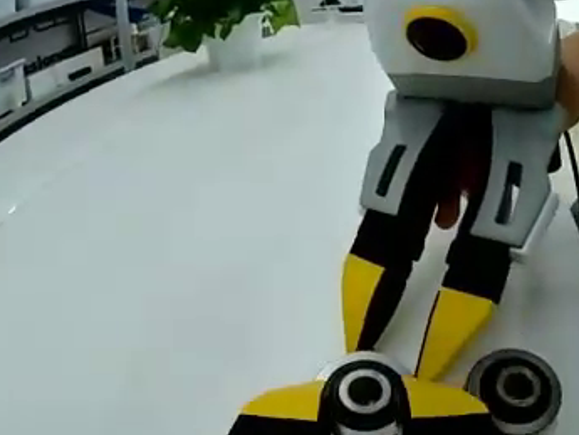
closest between the point at (351, 57) and the point at (326, 289)	the point at (326, 289)
the point at (247, 183) camera distance	312mm
the point at (326, 289) to the point at (333, 393) straight line	82mm
camera range to the point at (333, 393)	120mm
which farther the point at (287, 167) or the point at (227, 351)	the point at (287, 167)
